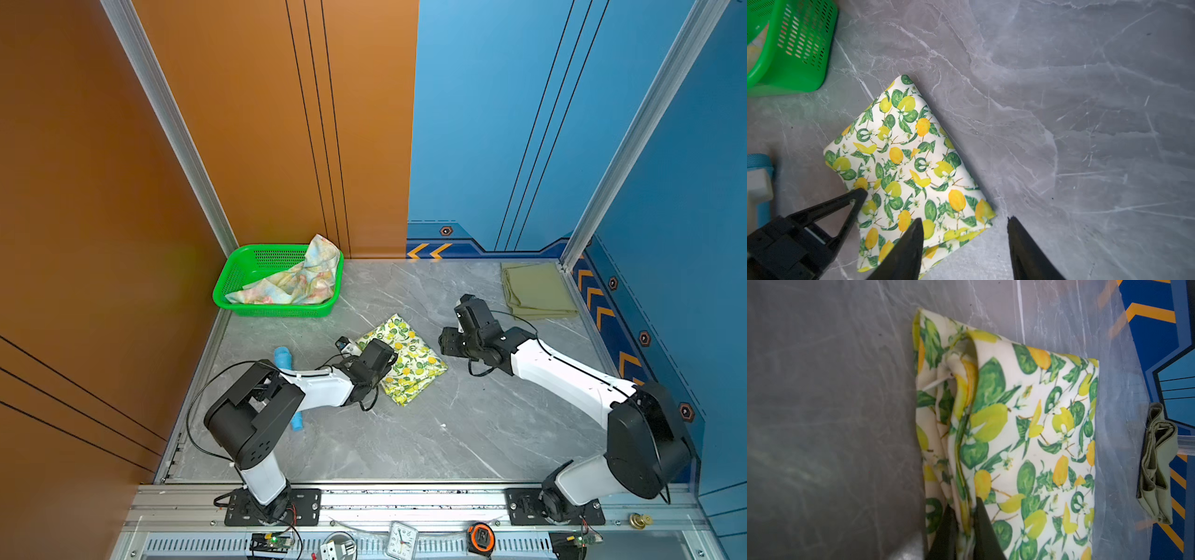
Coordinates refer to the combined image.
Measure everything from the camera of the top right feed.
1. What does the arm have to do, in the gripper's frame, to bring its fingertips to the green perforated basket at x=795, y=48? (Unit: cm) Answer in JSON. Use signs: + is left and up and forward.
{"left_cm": 29.4, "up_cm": 9.4, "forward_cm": 23.8}
